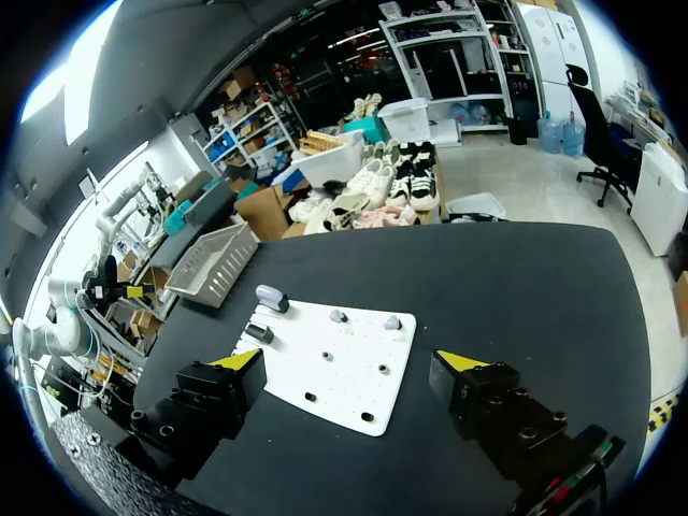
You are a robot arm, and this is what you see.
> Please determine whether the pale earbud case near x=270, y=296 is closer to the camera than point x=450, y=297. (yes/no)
No.
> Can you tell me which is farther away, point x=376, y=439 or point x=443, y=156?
point x=443, y=156
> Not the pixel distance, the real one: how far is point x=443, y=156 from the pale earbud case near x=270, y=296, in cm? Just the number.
250.7
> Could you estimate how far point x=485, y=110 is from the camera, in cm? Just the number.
186.7
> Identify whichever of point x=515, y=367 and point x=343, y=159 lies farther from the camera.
point x=343, y=159
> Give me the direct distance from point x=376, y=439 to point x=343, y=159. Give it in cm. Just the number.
119.9
